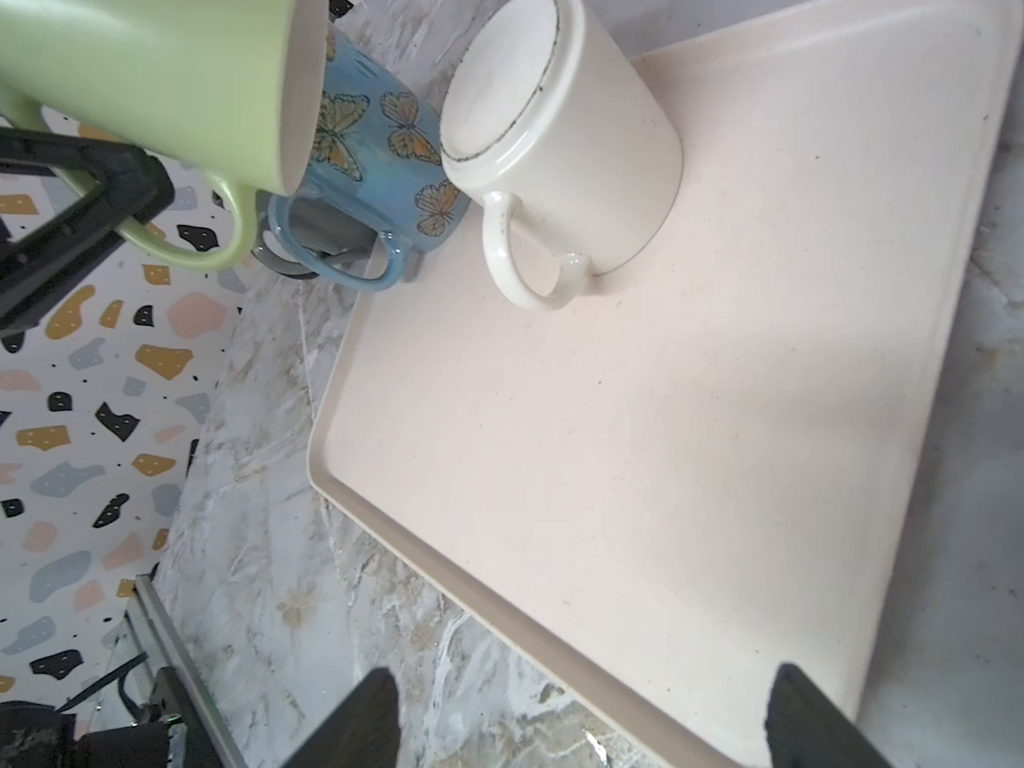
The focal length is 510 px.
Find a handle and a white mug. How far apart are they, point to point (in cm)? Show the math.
Handle: pixel (501, 204), depth ~ 20.1 cm
White mug: pixel (561, 148), depth ~ 19.1 cm
Gap across the image ~ 2.9 cm
Depth gap = 20.1 - 19.1 = 1.0 cm
Total distance = sqrt(gap across the image**2 + depth gap**2) = sqrt(2.9**2 + 1.0**2) = 3.1 cm
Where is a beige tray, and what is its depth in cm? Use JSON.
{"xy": [636, 466], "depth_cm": 21.2}
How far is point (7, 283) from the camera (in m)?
0.166
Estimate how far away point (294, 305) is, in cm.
51.5
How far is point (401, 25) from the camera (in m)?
0.515
